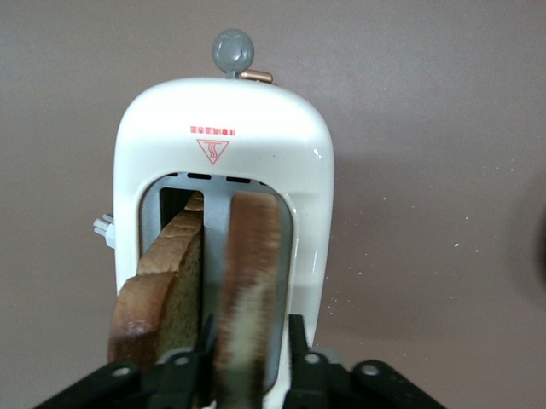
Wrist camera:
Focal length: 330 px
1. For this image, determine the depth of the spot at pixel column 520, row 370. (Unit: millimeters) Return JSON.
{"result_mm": 375}
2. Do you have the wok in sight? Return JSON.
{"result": false}
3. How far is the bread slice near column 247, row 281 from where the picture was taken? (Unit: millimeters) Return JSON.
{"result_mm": 111}
